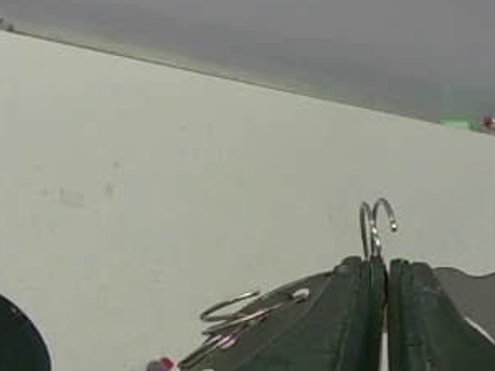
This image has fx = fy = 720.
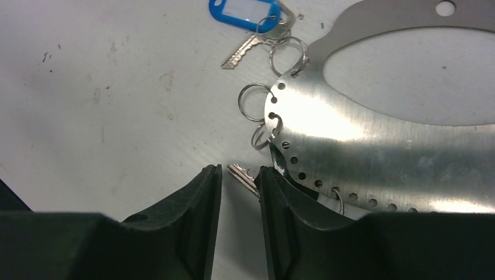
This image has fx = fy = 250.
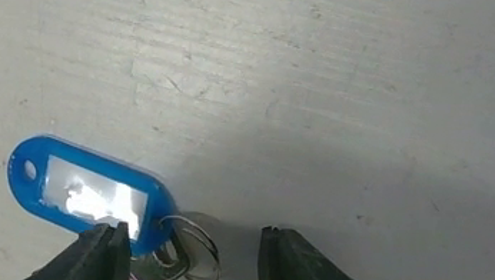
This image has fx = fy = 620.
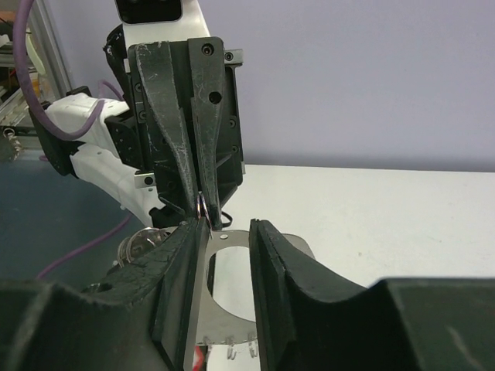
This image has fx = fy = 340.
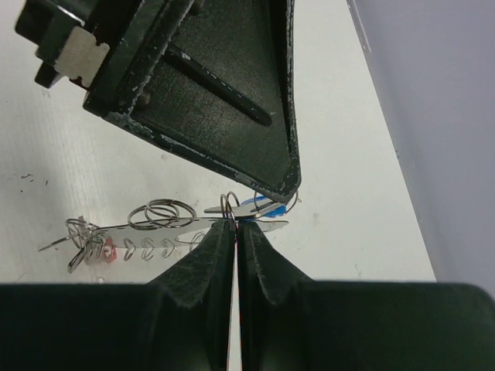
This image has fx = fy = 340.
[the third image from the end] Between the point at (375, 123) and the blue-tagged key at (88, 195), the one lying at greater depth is the blue-tagged key at (88, 195).
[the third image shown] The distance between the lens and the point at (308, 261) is 11.4 centimetres.
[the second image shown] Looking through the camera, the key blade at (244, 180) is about 15.5 centimetres away.
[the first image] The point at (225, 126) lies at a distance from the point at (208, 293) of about 20.9 centimetres.
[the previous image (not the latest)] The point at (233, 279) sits 52.6 centimetres from the camera.
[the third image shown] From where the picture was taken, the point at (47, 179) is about 16.3 centimetres away.
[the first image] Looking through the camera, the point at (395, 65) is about 81.0 centimetres away.
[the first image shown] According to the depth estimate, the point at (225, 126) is 77.2 centimetres from the camera.
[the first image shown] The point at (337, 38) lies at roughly 80.3 centimetres from the camera.
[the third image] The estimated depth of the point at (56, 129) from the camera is 16.0 centimetres.
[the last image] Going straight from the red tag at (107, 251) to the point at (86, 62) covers 27.5 centimetres.
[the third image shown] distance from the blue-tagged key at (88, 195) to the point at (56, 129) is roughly 1.9 centimetres
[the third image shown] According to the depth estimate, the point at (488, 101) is 12.8 centimetres from the camera.
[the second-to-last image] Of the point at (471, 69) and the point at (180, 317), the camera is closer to the point at (180, 317).
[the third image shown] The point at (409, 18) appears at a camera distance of 12.8 centimetres.
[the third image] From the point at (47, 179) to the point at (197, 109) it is 4.8 centimetres.
